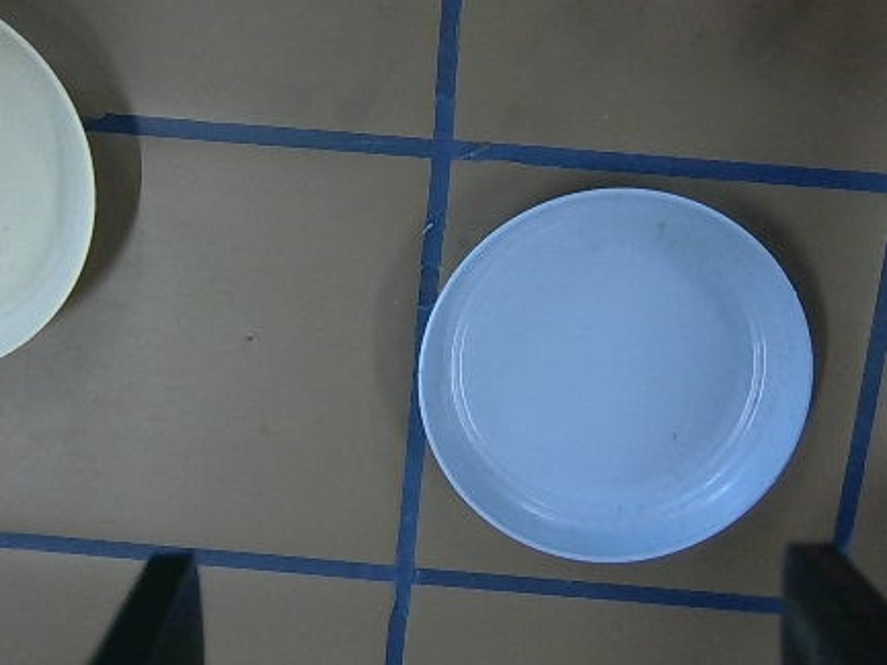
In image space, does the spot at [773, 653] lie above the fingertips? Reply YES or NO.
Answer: NO.
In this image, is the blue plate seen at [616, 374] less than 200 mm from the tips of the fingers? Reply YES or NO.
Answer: NO.
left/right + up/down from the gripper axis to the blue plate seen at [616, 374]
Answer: Right by 95 mm / down by 60 mm.
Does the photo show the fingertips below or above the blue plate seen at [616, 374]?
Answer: Below.
